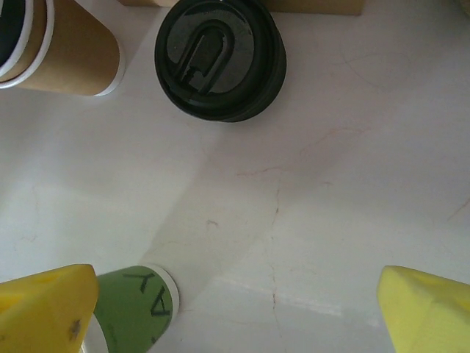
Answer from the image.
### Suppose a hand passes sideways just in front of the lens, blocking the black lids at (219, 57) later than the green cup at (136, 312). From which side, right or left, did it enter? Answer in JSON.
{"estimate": "left"}

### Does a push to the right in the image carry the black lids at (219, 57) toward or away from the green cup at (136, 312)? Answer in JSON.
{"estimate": "away from"}

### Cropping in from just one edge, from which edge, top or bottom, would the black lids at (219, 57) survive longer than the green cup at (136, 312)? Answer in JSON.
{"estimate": "bottom"}

